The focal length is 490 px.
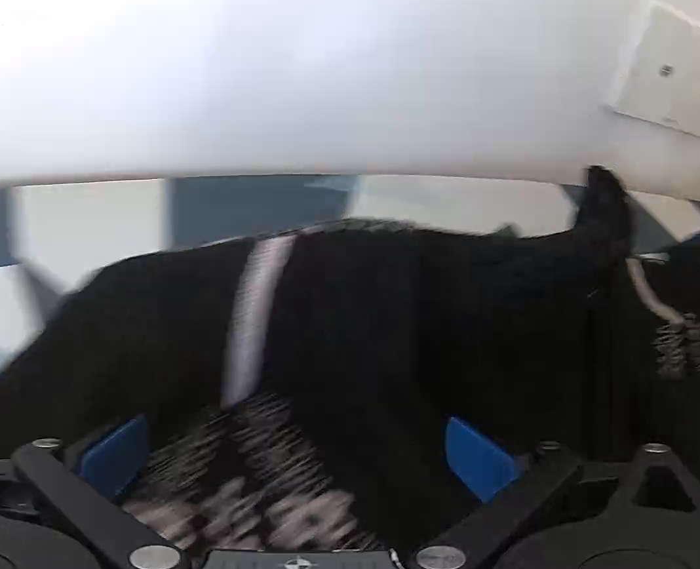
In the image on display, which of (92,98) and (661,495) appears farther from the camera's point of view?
(92,98)

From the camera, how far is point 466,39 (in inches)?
10.11

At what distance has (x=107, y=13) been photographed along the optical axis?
0.646ft

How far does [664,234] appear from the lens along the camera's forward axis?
1.117 ft

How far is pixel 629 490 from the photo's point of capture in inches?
2.90

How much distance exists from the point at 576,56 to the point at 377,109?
14.6 cm

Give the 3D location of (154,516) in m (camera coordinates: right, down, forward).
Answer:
(-0.065, 0.080, 0.143)

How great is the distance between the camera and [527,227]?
0.30m

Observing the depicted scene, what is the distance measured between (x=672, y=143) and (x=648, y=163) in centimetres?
3.2

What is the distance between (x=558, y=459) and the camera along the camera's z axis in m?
0.09

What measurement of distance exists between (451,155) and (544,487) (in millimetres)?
272

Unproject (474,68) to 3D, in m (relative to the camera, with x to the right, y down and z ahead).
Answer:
(0.079, -0.132, 0.272)

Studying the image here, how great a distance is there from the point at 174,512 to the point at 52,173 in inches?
8.71

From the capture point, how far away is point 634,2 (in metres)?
0.25

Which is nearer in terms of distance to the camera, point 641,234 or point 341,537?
point 341,537

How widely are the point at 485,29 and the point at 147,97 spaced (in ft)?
0.66

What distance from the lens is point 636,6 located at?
251 mm

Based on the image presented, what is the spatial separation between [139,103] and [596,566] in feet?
0.92

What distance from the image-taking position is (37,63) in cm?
20.2

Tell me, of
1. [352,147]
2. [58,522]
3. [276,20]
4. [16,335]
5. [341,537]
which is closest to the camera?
[58,522]

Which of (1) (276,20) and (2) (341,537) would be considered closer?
(2) (341,537)

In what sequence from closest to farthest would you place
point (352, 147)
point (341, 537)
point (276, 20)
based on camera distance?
point (341, 537), point (276, 20), point (352, 147)

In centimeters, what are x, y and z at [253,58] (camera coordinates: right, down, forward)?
(-4.9, -12.3, 24.0)
